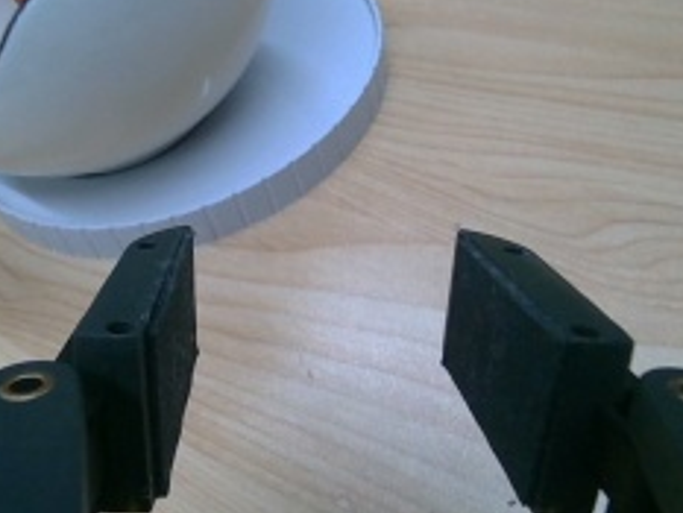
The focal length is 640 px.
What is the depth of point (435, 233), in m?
0.187
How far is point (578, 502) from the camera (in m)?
0.078
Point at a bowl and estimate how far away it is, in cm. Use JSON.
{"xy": [92, 51], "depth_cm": 15.1}
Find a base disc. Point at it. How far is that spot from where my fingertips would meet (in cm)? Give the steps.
Where the fingertips would meet: at (321, 294), depth ≈ 11.2 cm
Base disc: at (306, 95), depth ≈ 21.7 cm
Forward = object depth − fingertip depth = 21.7 − 11.2 = 10.5 cm
Right of the fingertips ≈ 0.3 cm
Down from the fingertips ≈ -6.2 cm
Total distance = √(forward² + right² + down²) = √(10.5² + 0.3² + (-6.2)²) = 12.2 cm
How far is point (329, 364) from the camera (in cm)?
16.9
